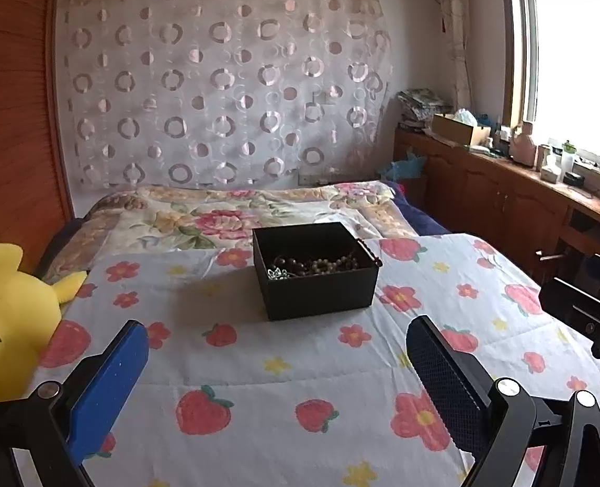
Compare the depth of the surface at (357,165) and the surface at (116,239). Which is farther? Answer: the surface at (357,165)
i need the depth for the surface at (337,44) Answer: around 1.88 m
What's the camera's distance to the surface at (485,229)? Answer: around 1.53 m
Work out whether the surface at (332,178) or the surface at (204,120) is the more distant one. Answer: the surface at (332,178)
